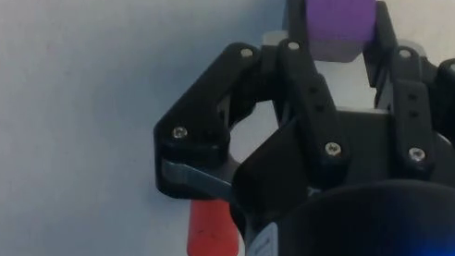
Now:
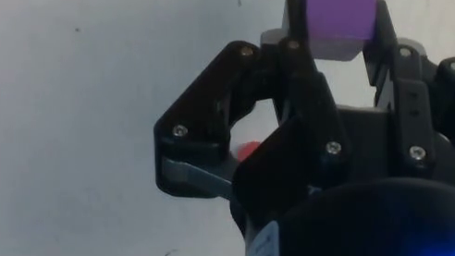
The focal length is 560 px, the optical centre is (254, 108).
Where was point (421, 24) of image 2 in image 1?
[415, 6]
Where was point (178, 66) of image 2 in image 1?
[100, 73]
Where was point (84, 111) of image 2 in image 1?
out of view
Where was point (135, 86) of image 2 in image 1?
[46, 102]
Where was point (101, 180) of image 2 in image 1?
[20, 215]
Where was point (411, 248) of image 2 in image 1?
on the gripper
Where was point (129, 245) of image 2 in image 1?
out of view
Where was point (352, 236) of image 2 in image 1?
on the gripper
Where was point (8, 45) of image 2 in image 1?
out of view
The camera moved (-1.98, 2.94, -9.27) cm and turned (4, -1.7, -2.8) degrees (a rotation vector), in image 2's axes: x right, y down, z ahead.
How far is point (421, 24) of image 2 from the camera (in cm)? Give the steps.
Match in image 1: (415, 6)
Lens distortion: small
Without the rotation = (415, 6) rotated by (-4, 1.7, 2.8) degrees = (435, 54)
Parallax in y = 54 - 24 = 30 px
Pixels from centre = 54 - 108 = -54 px
Depth = (focal length * move down - pixels from centre * move ahead) / parallax = (560 * 2.94 - (-54) * (-9.27)) / 30 = (1646.4 - 500.58) / 30 = 1145.82 / 30 = 38.2 cm
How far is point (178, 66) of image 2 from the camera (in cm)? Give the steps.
Match in image 1: (100, 73)
Lens distortion: small
Without the rotation = (100, 73) rotated by (-4, 1.7, 2.8) degrees = (119, 105)
Parallax in x = 119 - 178 = -59 px
Pixels from centre = 119 - 254 = -135 px
Depth = (focal length * move right - pixels from centre * move ahead) / parallax = (560 * (-1.98) - (-135) * (-9.27)) / (-59) = (-1108.8 - 1251.45) / (-59) = -2360.25 / (-59) = 40.0 cm
